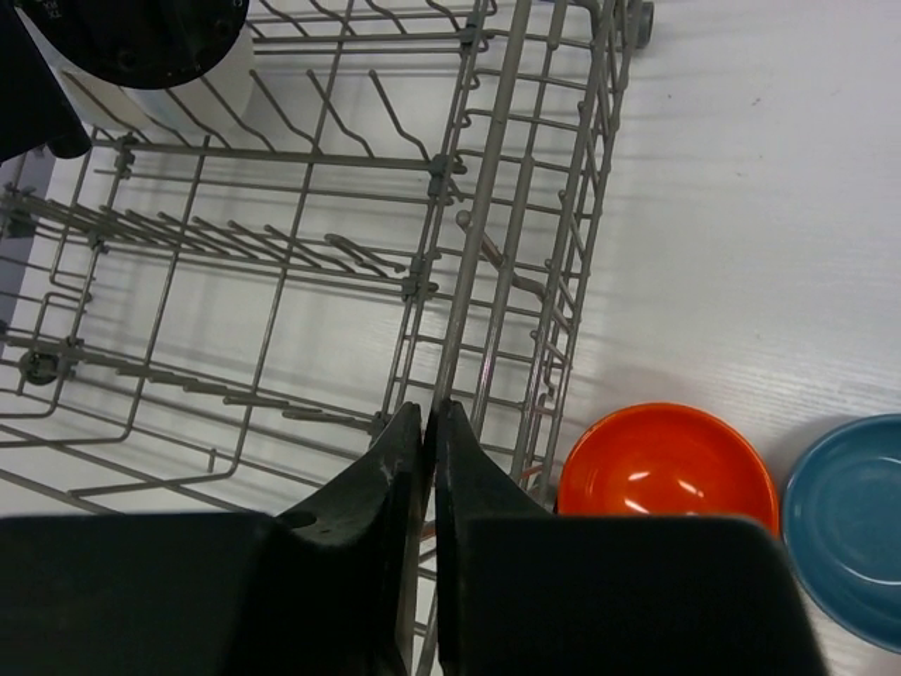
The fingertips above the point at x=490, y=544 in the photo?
yep

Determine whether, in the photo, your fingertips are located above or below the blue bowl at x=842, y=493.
above

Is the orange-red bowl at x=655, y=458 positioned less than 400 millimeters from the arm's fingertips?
yep

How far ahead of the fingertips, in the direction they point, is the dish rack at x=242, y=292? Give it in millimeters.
241

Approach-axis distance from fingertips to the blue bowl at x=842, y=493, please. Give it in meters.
0.050

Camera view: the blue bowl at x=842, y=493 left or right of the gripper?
right

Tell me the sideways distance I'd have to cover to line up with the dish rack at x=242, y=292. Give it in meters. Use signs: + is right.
-0.164

